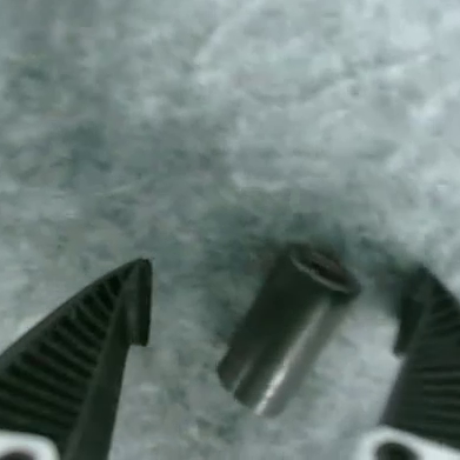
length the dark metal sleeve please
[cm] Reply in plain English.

3.8 centimetres end to end.

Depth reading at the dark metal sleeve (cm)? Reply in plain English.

About 11.1 centimetres from the camera.

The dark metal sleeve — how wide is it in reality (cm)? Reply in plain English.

That'd be about 1.7 centimetres.

